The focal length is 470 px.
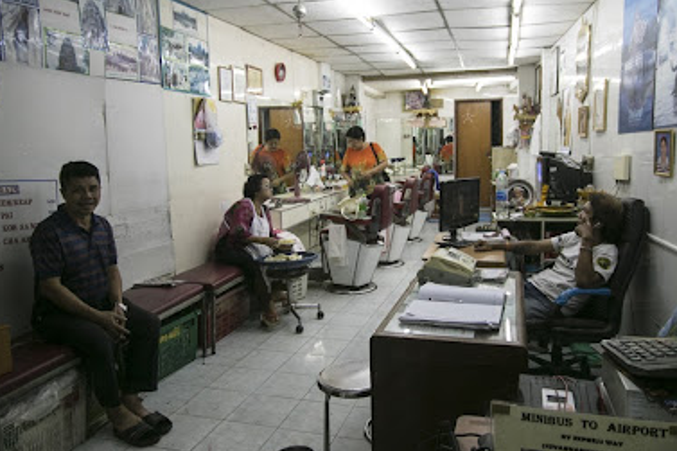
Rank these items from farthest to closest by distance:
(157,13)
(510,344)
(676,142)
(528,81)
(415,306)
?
(528,81) > (157,13) > (676,142) > (415,306) > (510,344)

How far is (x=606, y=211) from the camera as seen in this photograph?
2.82m

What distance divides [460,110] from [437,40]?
4692mm

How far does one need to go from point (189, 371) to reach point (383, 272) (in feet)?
10.2

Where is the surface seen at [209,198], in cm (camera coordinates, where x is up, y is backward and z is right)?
(30, -511, -133)

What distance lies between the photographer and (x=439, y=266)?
94.6 inches

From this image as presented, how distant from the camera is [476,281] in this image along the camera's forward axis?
2.43 meters

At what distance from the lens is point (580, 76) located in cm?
503

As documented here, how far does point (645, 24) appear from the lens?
3.17 metres

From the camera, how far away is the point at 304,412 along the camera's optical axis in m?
3.08

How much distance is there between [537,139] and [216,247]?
5897 millimetres

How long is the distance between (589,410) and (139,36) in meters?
4.22

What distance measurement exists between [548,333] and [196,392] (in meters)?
2.38

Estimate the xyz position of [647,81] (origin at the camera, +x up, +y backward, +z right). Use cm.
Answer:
(102, -313, 220)

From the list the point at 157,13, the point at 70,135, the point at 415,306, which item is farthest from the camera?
the point at 157,13

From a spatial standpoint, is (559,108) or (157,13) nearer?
(157,13)

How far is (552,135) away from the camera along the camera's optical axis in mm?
7132

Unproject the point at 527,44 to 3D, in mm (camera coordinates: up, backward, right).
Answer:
(2675, -6597, 2788)

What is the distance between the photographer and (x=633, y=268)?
2.87 meters

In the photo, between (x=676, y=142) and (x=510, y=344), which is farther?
(x=676, y=142)

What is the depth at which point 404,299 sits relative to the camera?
2.22 m

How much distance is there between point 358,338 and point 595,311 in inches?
78.3

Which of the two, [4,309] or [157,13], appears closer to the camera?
[4,309]
